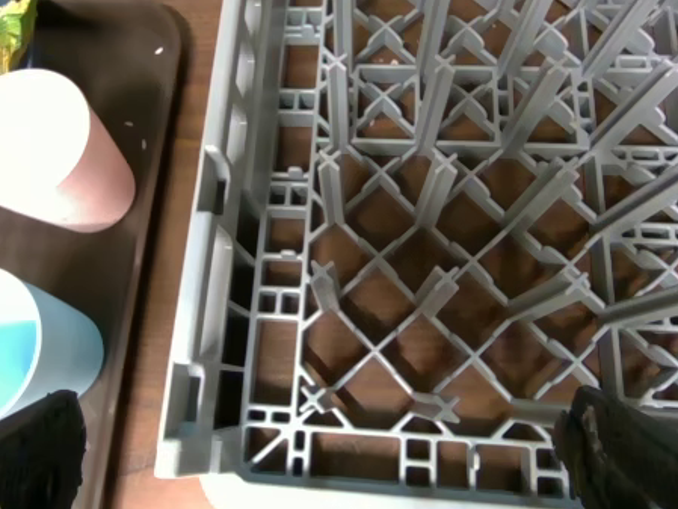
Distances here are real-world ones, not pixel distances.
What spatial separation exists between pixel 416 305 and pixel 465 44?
0.591 feet

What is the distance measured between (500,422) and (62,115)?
0.30 meters

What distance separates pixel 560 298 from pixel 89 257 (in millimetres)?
276

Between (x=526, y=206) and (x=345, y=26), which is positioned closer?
(x=526, y=206)

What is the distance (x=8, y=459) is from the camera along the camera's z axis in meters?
0.07

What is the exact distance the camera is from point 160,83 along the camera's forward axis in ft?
1.13

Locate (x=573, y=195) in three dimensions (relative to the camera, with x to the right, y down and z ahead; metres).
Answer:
(0.138, -0.035, 0.295)

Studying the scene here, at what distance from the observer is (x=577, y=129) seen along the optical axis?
30.8 cm

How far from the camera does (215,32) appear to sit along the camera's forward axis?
1.175ft

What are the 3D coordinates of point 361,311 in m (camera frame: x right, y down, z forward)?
(0.013, 0.035, 0.298)

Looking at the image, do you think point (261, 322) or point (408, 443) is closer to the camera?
point (408, 443)

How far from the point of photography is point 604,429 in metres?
0.09

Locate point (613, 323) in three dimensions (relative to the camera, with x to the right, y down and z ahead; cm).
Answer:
(14.7, 3.7, 26.8)

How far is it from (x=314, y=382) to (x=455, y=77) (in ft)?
0.71

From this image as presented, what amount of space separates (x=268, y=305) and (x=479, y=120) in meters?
0.18

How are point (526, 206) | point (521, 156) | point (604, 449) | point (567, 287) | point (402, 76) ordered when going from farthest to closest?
point (402, 76) > point (521, 156) > point (526, 206) > point (567, 287) > point (604, 449)

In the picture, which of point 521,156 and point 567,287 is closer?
point 567,287

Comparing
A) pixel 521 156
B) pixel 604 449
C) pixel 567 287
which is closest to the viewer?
pixel 604 449

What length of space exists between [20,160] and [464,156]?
26.2 cm

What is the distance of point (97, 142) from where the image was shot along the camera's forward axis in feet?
0.83

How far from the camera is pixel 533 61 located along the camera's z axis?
13.06 inches

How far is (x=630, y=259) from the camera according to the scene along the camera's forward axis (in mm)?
290

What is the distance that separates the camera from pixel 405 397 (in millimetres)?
284
